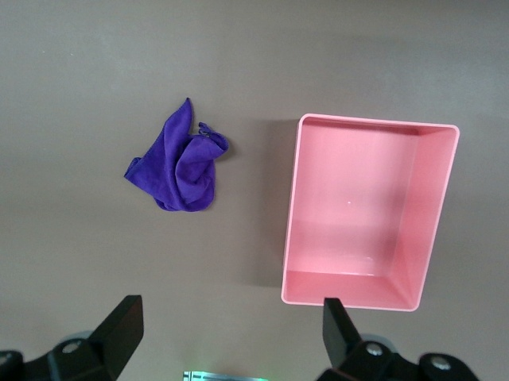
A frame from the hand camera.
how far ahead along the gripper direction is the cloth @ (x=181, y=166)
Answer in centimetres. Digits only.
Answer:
37.4
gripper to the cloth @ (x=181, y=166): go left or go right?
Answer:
left
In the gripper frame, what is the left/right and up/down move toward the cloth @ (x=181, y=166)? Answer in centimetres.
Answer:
11.4 to the left; 6.1 up
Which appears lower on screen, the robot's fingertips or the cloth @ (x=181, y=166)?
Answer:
the robot's fingertips
